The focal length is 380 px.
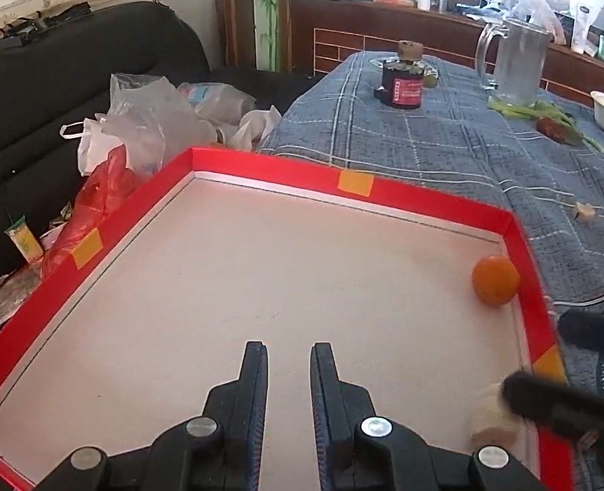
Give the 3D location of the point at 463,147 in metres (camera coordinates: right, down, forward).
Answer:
(0.181, -0.110, 0.392)

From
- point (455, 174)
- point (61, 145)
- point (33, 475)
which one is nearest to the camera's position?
point (33, 475)

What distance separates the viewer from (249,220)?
263 millimetres

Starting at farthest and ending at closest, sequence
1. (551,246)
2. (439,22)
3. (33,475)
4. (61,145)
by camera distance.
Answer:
1. (439,22)
2. (61,145)
3. (551,246)
4. (33,475)

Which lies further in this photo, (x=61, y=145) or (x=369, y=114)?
(x=61, y=145)

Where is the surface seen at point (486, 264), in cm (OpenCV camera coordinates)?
(11.5, 1.1, 22.0)

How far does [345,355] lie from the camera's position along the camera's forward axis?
184 mm

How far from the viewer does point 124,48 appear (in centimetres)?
93.2

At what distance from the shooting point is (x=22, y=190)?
0.704 metres

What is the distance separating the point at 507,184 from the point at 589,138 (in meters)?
0.312

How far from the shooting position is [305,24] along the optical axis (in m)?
1.168

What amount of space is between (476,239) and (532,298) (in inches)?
2.98

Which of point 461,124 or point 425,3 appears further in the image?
point 425,3

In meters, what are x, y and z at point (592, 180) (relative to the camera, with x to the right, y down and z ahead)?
(0.344, -0.078, 0.354)

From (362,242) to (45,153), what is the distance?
0.855m

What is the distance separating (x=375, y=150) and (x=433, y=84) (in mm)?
290

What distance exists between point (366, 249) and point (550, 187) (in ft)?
0.784

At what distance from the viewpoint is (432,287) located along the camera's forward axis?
226 millimetres

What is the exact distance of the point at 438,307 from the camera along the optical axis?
0.214 metres

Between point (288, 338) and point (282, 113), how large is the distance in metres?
0.916

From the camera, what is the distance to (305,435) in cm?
14.8

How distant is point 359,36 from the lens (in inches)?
42.97

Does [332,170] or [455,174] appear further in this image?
[455,174]
